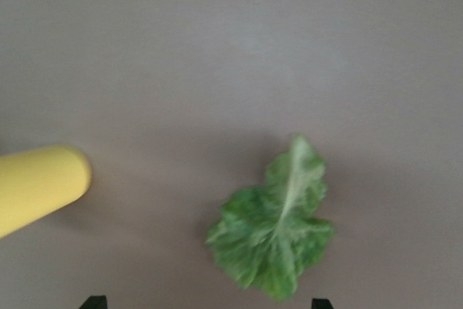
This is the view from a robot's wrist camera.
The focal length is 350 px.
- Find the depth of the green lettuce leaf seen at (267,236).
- 34.8 cm
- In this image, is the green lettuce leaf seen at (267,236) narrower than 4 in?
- No
